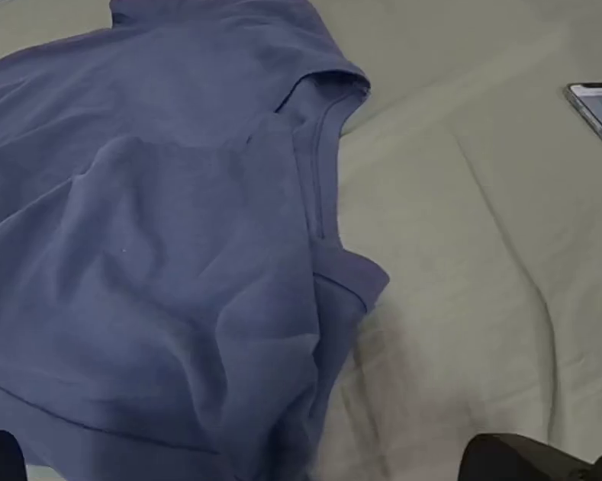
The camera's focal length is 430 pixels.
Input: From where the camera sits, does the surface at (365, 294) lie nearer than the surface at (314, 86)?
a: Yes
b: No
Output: a
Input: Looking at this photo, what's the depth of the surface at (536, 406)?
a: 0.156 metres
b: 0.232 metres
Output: a
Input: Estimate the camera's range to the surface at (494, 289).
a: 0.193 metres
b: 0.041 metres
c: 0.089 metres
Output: a
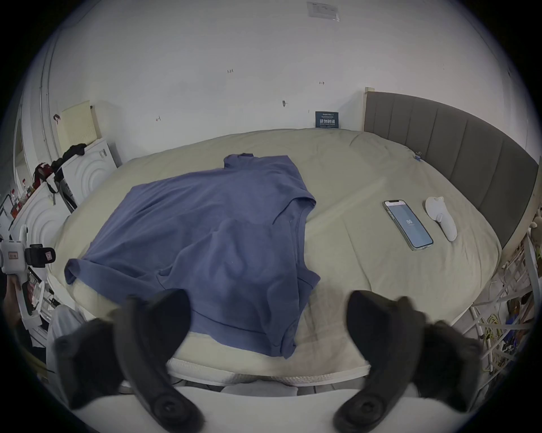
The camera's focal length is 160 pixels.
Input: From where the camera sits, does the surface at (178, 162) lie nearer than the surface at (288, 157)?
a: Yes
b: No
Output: b
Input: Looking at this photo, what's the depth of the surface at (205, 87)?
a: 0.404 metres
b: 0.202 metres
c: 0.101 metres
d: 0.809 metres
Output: d
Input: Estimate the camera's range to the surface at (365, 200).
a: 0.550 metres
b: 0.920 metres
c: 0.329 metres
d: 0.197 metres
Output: c
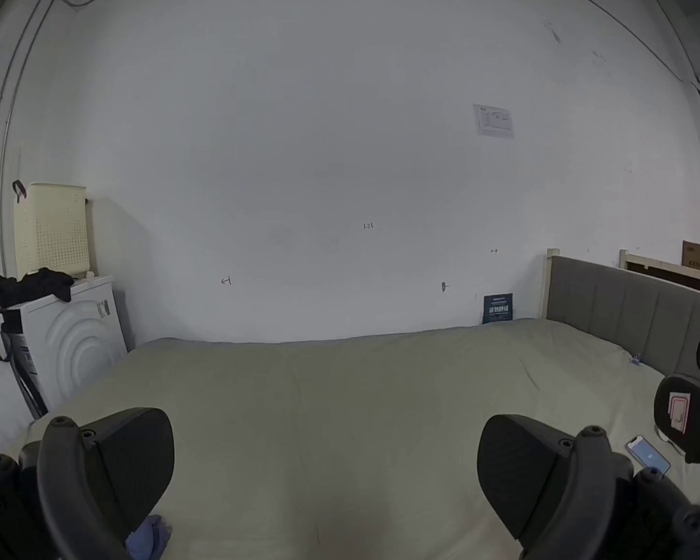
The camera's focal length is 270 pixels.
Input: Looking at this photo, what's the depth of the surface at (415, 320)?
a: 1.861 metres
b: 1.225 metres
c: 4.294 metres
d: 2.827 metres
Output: b
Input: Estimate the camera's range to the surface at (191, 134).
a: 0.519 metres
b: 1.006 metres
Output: b
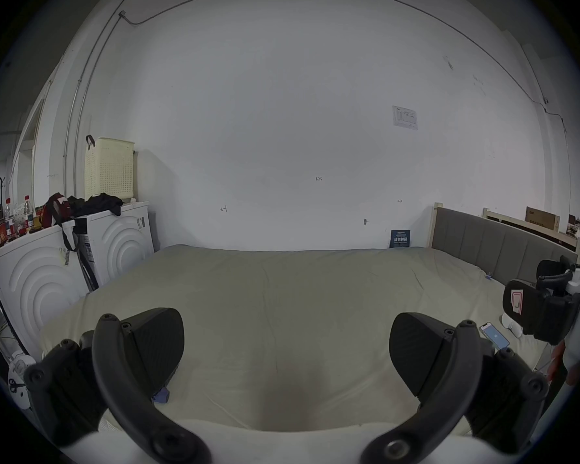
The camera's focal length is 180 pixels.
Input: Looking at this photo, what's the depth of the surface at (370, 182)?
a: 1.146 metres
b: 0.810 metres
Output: a
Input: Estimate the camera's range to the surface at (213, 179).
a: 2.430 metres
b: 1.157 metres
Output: b
